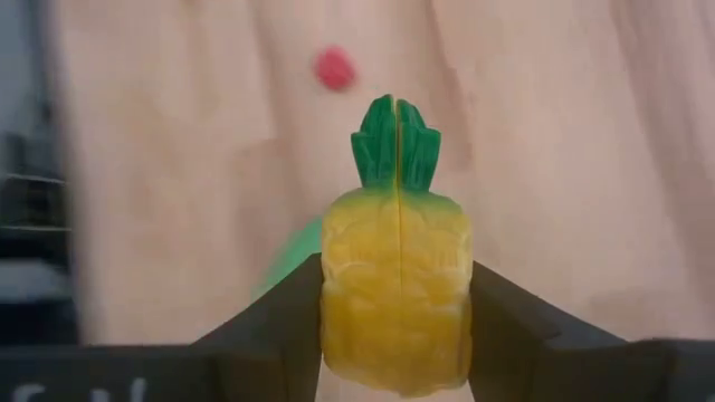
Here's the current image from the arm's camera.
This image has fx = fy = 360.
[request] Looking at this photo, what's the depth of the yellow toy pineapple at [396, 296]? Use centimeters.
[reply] 8.4 cm.
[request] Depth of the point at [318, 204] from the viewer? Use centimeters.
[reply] 27.2 cm.
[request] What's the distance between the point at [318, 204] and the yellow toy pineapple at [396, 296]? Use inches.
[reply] 7.6 in.
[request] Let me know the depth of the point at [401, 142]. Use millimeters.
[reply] 98 mm.
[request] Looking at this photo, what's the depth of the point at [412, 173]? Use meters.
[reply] 0.097 m.
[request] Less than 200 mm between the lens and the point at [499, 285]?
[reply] Yes.
